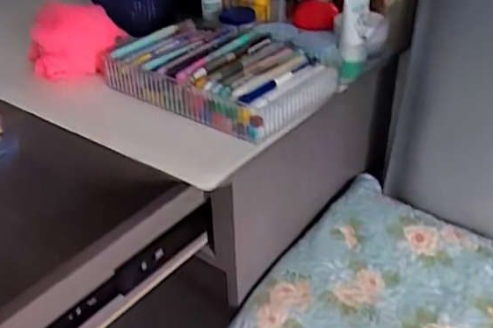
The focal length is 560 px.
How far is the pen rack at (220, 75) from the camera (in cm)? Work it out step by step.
Opposite edges: (105, 83), (338, 77)
True size ≈ 29.0 cm
Apparent size = √((338 - 105)² + (83 - 77)²) = 233 px
Depth = focal length · true size / apparent size = 560 · 29.0 / 233 = 69.7 cm
